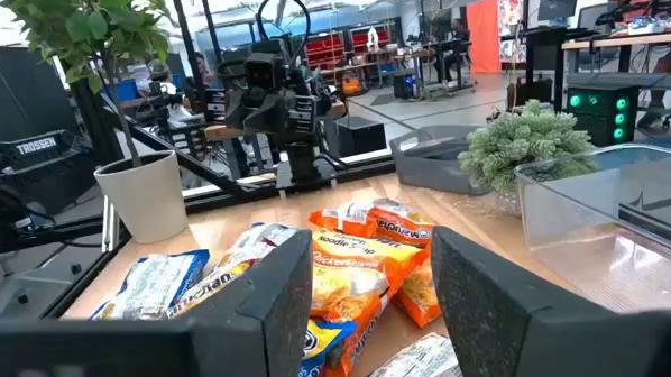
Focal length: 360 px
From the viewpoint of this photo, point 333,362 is 10.7 in away.
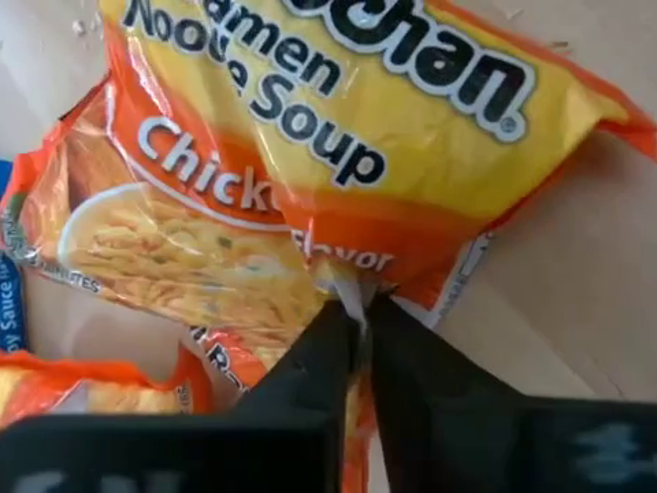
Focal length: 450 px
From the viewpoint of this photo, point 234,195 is 3.9 in away.
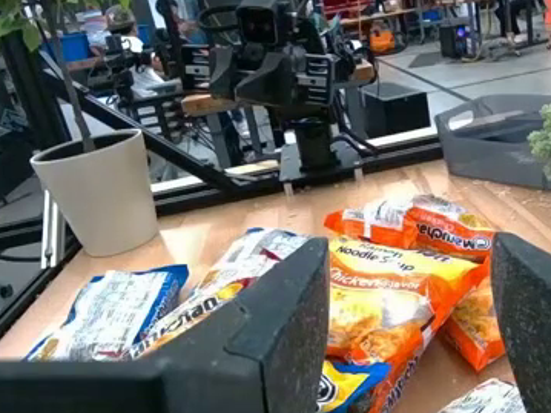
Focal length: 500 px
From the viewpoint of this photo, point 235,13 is 22.4 in away.
